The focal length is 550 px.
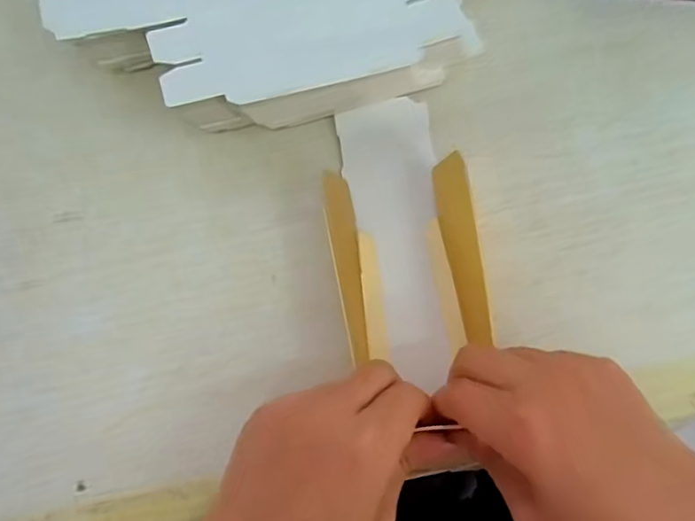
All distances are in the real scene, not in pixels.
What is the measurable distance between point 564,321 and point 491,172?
0.288 ft

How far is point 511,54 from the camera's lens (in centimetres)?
31.9

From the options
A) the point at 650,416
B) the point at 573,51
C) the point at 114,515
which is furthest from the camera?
the point at 573,51

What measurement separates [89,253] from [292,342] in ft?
0.40

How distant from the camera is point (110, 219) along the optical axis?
0.996ft

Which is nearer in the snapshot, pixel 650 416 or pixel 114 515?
pixel 650 416

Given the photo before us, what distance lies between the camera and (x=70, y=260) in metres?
0.30

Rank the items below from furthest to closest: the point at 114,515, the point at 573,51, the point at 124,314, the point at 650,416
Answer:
1. the point at 573,51
2. the point at 124,314
3. the point at 114,515
4. the point at 650,416

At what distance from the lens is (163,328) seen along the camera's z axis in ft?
0.93

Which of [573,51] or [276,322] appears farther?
[573,51]

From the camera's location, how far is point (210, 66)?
0.28 metres

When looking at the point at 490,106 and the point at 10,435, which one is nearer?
the point at 10,435

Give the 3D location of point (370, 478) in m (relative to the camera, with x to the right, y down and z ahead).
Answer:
(0.008, 0.078, 0.197)

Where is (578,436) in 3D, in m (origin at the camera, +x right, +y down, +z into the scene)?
(0.083, 0.063, 0.197)

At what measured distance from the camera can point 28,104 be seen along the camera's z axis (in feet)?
1.07

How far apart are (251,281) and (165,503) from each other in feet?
0.37

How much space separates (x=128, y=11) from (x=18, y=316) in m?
0.17

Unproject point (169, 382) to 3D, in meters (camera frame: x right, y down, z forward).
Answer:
(-0.088, 0.060, 0.276)

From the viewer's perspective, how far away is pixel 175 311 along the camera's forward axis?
0.936ft

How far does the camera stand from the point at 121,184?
0.31 meters

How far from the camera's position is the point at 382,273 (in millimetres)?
287

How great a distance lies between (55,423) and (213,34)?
21.3 cm

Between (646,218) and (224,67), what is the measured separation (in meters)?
0.23
